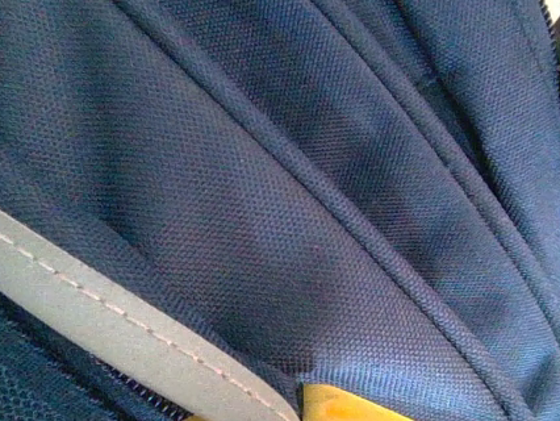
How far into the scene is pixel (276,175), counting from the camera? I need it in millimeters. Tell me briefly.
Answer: The photo places pixel (276,175) at a depth of 95 millimeters.
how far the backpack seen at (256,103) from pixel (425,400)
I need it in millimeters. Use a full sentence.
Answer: Between the backpack seen at (256,103) and pixel (425,400), the distance is 66 millimeters.
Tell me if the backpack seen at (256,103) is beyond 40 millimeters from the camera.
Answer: yes
